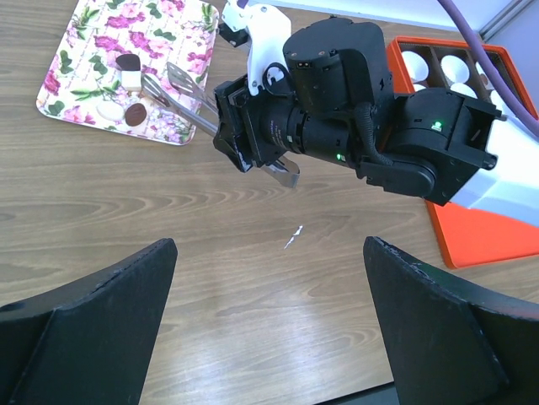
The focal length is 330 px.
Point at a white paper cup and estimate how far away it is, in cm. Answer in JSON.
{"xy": [416, 65], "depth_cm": 66.4}
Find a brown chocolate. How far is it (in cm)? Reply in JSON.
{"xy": [136, 114], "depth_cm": 48.1}
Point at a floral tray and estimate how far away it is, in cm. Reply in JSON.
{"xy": [174, 31], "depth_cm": 55.3}
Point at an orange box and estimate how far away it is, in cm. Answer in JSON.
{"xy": [474, 236], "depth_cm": 60.2}
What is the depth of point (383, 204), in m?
0.566
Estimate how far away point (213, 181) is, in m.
0.488
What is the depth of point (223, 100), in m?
0.317
